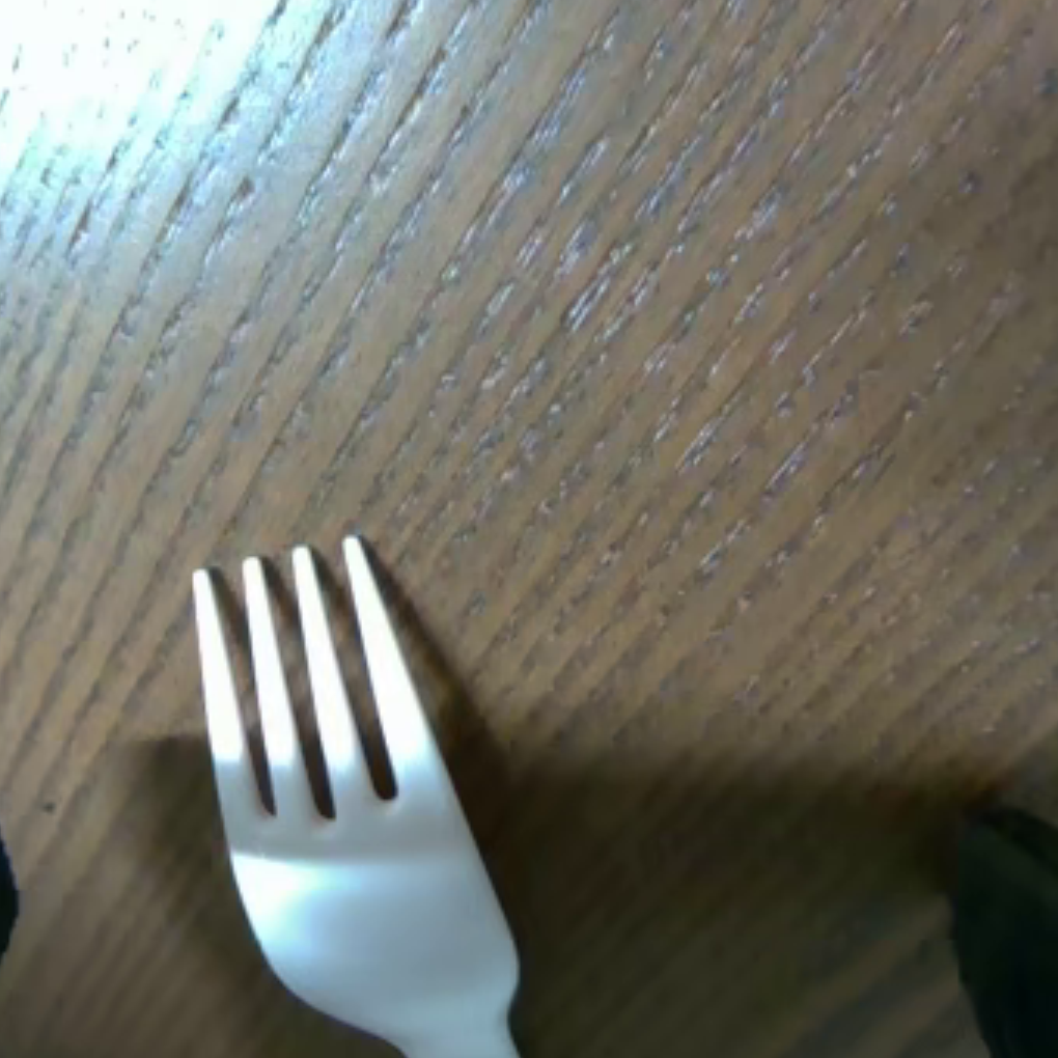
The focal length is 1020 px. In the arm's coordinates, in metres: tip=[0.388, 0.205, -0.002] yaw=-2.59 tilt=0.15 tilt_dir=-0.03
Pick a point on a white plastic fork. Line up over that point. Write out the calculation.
White plastic fork: pixel (368, 894)
Spot straight below the gripper: (457, 864)
Gap right in the picture ≈ -0.008 m
Gap up in the picture ≈ -0.004 m
Picture right, in the arm's axes = (cos(yaw), sin(yaw)) = (cos(-2.59), sin(-2.59)) = (-0.852, -0.524)
Picture up, in the arm's axes = (-sin(yaw), cos(yaw)) = (0.524, -0.852)
Move = gap right * picture right + gap up * picture up = -0.008 * (-0.852, -0.524) + (-0.004) * (0.524, -0.852) = (0.005, 0.008) m
Goal = tip + move = (0.388, 0.205) + (0.005, 0.008) = (0.393, 0.213) m
Distance to move = sqrt(0.005^2 + 0.008^2) = 0.009 m
Lined up before moving (within 0.02 m)? 0.009 < 0.02, so yes
